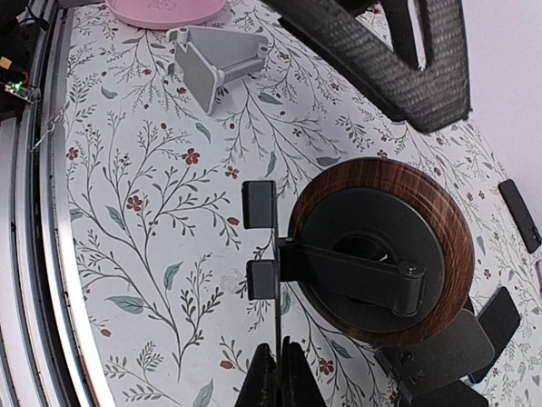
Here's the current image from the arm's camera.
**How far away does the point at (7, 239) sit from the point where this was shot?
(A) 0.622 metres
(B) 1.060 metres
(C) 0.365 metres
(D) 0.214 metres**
D

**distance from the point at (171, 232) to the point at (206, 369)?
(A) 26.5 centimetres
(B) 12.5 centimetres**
B

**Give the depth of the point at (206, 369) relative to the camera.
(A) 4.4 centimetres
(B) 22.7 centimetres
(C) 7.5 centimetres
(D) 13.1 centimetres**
B

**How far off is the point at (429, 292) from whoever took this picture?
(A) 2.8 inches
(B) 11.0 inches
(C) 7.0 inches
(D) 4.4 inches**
D

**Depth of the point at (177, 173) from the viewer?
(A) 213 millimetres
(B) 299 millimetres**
B

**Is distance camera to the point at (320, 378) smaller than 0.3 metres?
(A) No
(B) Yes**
B

